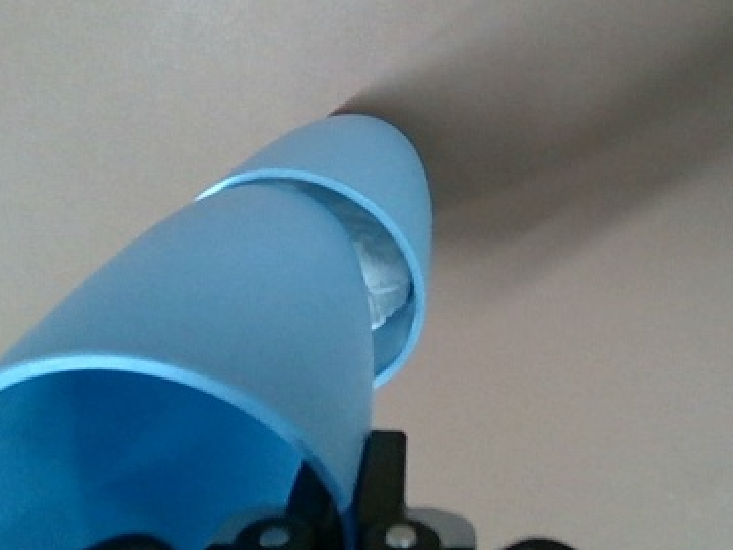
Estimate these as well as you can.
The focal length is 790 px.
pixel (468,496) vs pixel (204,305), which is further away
Pixel (468,496)
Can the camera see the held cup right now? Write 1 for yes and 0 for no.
1
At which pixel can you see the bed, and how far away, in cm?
Not found
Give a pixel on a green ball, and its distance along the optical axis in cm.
Not in view
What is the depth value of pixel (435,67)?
~30 centimetres
